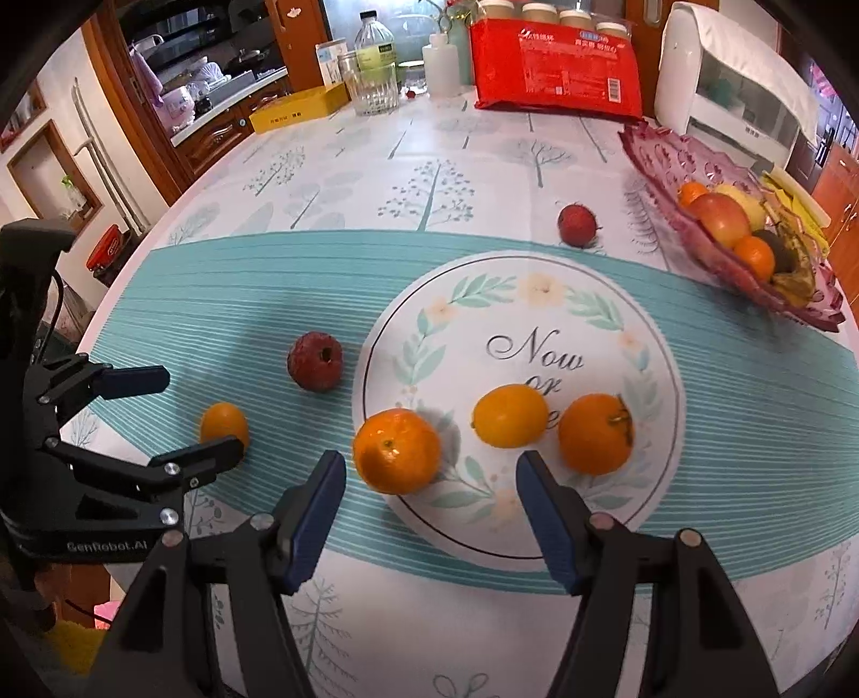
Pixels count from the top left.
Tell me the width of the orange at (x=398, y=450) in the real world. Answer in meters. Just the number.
0.040
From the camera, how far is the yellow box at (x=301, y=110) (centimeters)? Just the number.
43.2
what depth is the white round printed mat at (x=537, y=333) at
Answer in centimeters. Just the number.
19.3
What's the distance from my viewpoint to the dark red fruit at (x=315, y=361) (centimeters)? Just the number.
16.8
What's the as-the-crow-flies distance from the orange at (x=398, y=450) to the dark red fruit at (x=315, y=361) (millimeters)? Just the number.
69
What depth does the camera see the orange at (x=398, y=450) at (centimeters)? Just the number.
13.5
